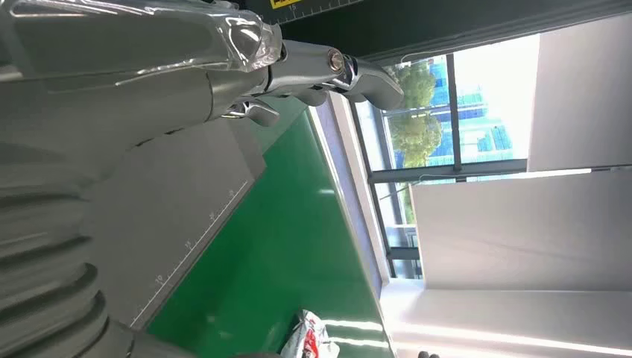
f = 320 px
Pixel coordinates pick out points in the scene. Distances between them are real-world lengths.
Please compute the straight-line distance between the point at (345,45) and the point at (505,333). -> approximately 3.14 meters
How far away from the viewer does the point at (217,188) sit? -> approximately 0.41 meters
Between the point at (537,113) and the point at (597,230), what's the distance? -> approximately 1.07 meters
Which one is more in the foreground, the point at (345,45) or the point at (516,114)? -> the point at (345,45)
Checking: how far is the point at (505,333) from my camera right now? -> approximately 2.67 meters
